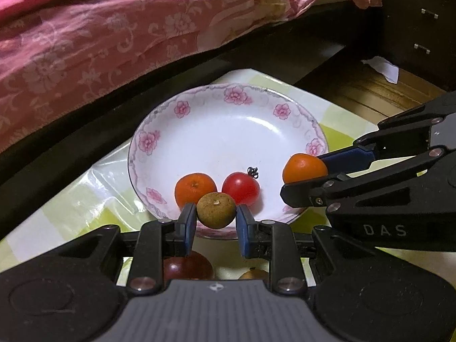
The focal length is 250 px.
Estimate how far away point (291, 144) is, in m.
0.24
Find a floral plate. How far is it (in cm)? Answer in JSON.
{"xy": [294, 116], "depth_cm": 25.0}
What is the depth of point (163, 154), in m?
0.24
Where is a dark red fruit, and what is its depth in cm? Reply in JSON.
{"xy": [187, 264], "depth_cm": 14.9}
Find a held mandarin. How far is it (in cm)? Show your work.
Position in the image: (304, 168)
Opposite edges: (282, 170), (324, 163)
Apparent size = √((324 − 282)² + (170 − 163)²) = 43 px
True size ≈ 3.0 cm
Distance from the camera = focal length × true size ÷ apparent size = 250 × 3.0 ÷ 43 = 17.4 cm
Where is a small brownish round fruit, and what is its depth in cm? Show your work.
Position in the image: (215, 209)
Opposite edges: (216, 192), (216, 229)
Apparent size = 229 − 192 = 37 px
True size ≈ 2.4 cm
Distance from the camera = focal length × true size ÷ apparent size = 250 × 2.4 ÷ 37 = 16.2 cm
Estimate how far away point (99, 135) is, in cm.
24.7
